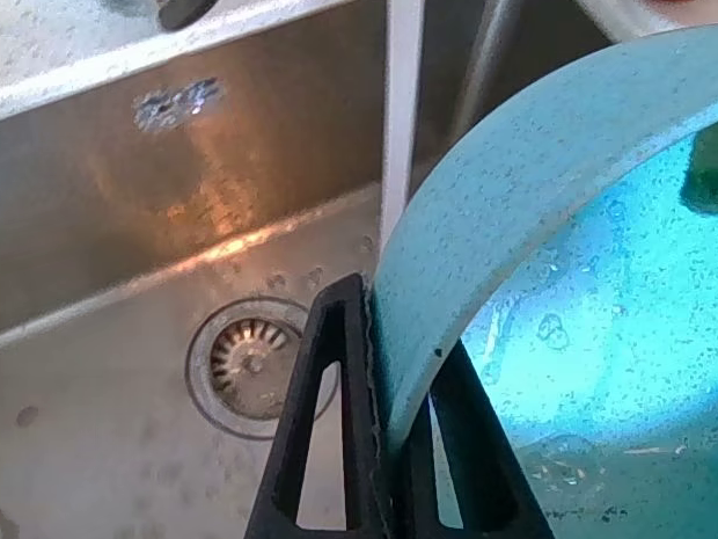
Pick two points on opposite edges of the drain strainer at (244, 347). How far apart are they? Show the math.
Physical span ≈ 10.7 cm
Edges: (222, 427), (258, 298)
Span in the image = sqrt((258 - 222)^2 + (427 - 298)^2) = 134 px
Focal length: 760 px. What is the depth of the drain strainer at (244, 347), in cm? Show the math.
Depth = focal length * physical span / span in the image = 760 * 10.7 / 134 = 60.7 cm
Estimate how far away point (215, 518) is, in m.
0.547
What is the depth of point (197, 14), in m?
0.419
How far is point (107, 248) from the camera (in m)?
0.532
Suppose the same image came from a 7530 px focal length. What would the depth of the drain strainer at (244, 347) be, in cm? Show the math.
Depth = focal length * physical span / span in the image = 7530 * 10.7 / 134 = 601.3 cm
